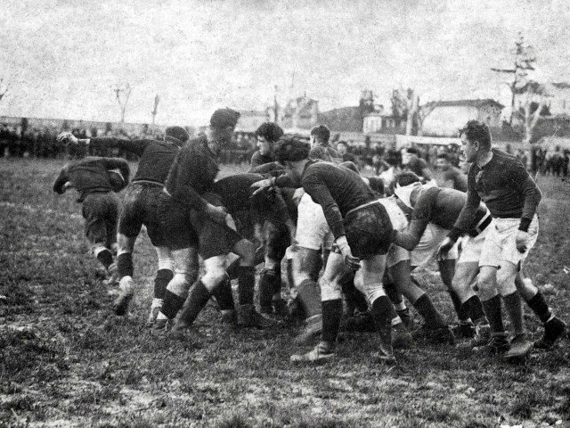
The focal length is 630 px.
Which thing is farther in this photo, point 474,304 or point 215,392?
point 474,304

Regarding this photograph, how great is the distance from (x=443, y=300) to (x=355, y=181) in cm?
295

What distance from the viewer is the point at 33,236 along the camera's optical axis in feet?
34.3

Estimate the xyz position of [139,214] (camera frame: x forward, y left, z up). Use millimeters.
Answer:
(6107, 1419, -4)

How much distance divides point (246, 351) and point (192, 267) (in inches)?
40.5

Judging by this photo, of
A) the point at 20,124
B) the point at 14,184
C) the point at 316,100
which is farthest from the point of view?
the point at 20,124

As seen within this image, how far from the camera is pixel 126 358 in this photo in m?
4.79

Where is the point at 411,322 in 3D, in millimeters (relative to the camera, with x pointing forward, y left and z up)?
(6122, -1229, -1055)

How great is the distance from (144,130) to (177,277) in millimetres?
11257

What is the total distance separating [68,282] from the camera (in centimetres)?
754

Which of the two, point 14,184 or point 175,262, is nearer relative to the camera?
point 175,262

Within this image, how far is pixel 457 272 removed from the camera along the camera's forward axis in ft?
19.1

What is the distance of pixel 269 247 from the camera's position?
6.67 metres

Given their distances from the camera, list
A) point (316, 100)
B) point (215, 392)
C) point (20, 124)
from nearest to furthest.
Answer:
point (215, 392)
point (316, 100)
point (20, 124)

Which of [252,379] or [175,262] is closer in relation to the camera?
[252,379]

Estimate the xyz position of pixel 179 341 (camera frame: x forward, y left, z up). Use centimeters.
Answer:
(525, 88, -106)

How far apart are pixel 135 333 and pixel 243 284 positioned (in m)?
1.19

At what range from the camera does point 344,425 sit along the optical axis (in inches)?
139

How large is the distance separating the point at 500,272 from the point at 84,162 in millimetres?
4894

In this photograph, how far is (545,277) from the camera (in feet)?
28.4

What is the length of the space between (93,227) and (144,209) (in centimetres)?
153

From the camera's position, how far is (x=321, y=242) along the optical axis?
5.81 meters

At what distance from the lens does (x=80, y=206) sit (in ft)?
49.7
